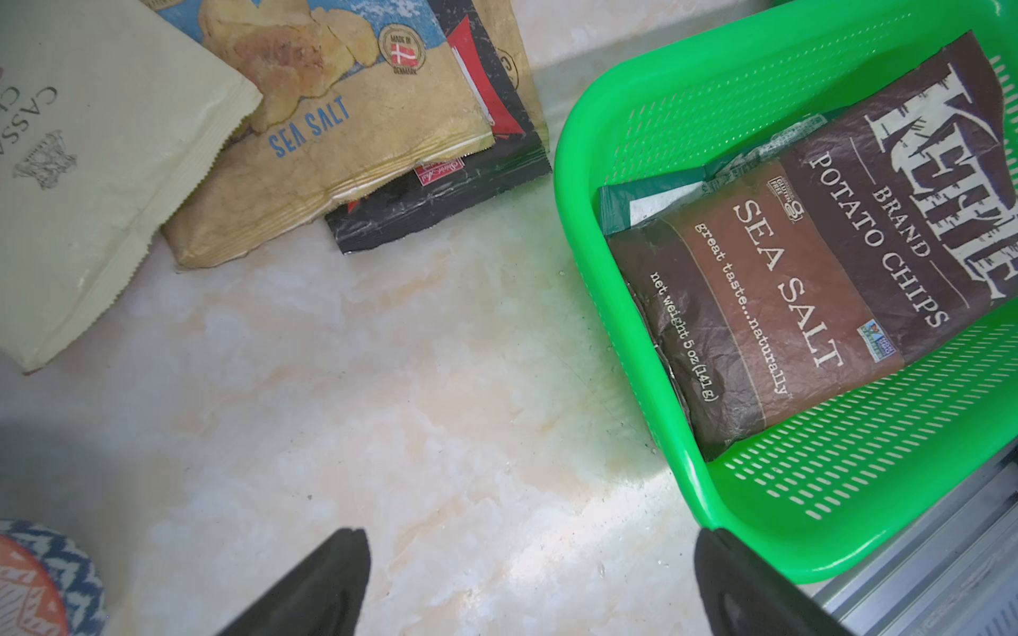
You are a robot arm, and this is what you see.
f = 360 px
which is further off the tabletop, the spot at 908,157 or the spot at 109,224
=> The spot at 908,157
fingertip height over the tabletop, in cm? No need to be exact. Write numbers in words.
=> Fifteen centimetres
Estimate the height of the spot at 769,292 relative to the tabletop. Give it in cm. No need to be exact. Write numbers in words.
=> Six centimetres
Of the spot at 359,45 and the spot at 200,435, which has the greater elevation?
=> The spot at 359,45
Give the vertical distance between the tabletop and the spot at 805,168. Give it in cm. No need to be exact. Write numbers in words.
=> Five centimetres
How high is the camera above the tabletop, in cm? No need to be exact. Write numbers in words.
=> Twenty-five centimetres
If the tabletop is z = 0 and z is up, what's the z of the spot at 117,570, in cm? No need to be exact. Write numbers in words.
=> Zero centimetres
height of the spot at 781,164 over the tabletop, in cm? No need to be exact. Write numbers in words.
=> Five centimetres
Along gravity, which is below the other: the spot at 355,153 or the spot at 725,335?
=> The spot at 355,153
